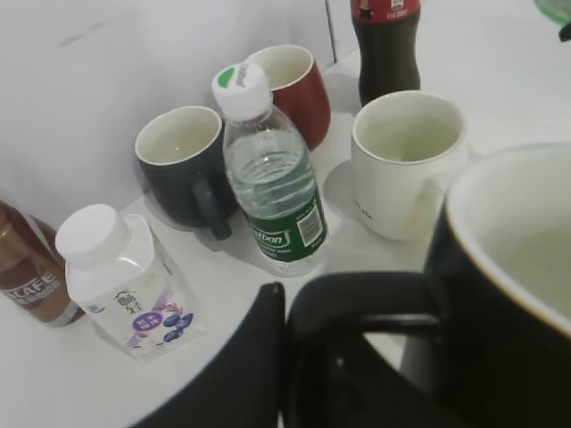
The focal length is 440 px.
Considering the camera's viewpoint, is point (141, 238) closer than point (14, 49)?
Yes

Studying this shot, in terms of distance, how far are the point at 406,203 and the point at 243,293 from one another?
0.147 meters

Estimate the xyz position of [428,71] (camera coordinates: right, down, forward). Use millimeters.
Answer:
(160, -142, 494)

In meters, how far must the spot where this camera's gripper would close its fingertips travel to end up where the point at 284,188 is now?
0.171

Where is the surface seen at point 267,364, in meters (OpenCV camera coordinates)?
(-0.003, 0.030, 0.079)

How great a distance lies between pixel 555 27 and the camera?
0.496m

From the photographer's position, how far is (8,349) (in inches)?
14.47

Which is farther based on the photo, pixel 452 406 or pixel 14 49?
pixel 14 49

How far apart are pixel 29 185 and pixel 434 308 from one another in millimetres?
392

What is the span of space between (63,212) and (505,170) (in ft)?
1.324

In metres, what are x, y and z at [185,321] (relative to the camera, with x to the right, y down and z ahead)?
(-0.073, 0.089, 0.321)

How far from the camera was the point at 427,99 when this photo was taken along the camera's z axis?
339mm

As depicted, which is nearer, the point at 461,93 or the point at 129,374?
the point at 129,374

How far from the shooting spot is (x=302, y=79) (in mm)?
398

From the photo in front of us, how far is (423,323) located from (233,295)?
28.7cm

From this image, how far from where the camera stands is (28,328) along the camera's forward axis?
0.378 meters

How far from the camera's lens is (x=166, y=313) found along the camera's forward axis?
1.000 feet

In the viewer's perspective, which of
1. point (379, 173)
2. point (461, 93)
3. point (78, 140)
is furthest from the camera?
point (461, 93)

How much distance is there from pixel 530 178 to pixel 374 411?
0.079m

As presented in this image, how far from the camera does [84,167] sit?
409 mm

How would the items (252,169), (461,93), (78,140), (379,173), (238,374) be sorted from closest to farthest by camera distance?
1. (238,374)
2. (252,169)
3. (379,173)
4. (78,140)
5. (461,93)

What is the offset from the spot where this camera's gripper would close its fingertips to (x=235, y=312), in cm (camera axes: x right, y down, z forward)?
(-4.3, 5.4, 22.6)

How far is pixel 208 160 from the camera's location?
354 mm

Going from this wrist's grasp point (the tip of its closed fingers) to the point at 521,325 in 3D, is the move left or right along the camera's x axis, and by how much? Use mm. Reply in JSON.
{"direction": "right", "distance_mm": 35}

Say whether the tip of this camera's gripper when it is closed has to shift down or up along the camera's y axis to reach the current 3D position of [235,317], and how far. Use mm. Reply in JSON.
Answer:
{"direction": "down", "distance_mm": 57}

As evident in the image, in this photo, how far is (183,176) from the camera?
0.353 m

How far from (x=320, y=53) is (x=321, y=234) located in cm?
29.1
